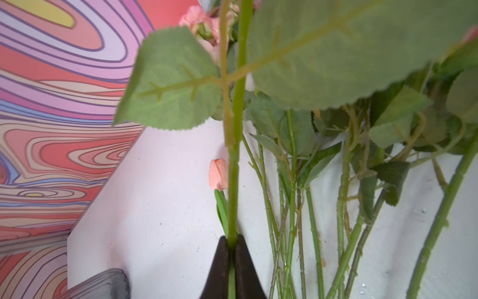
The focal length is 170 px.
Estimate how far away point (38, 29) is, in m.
0.258
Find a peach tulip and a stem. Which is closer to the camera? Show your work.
Peach tulip: pixel (218, 167), depth ≈ 23.6 cm
Stem: pixel (307, 190), depth ≈ 19.3 cm
Compare the depths: 19.3 < 23.6
Closer to the camera: stem
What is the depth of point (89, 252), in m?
0.508
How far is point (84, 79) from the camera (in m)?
0.331
